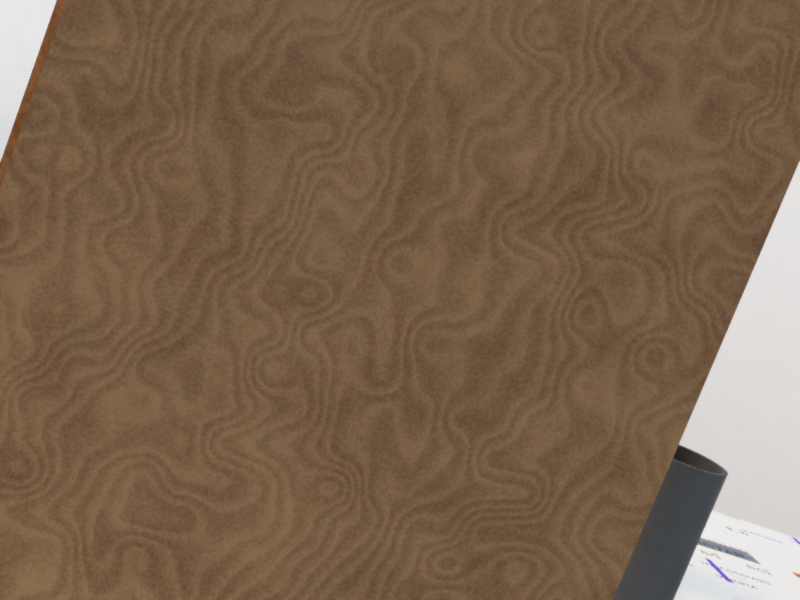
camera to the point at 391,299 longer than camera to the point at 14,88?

no

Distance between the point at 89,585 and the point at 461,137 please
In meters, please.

~0.210 meters

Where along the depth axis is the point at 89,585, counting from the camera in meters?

~0.579 meters

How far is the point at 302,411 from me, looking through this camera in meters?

~0.575 meters

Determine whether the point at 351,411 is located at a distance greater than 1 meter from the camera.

no

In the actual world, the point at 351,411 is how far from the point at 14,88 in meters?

~4.038 meters

